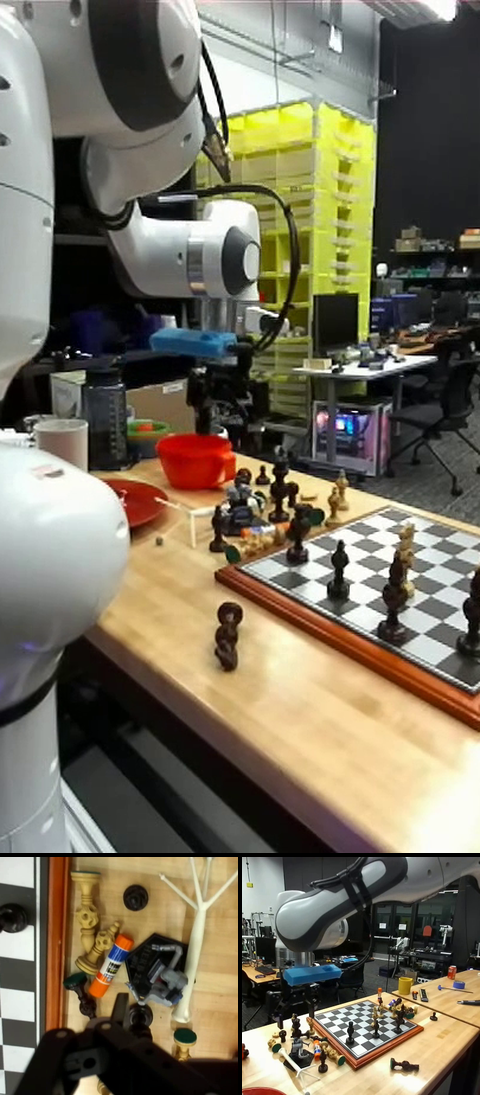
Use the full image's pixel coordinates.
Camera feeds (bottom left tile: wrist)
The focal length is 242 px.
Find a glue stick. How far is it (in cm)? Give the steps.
Location: (111, 966)
Edges: (94, 996), (127, 936)
Size in the image = √((127 - 94)² + (996 - 936)²) = 68 px
Real size ≈ 8.2 cm
Depth = focal length · real size / size in the image = 242 · 8.2 / 68 = 29.2 cm
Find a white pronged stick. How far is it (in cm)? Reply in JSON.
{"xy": [195, 953], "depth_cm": 26.2}
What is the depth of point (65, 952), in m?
0.28
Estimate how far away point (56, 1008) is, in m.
0.30
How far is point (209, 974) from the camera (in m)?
0.30
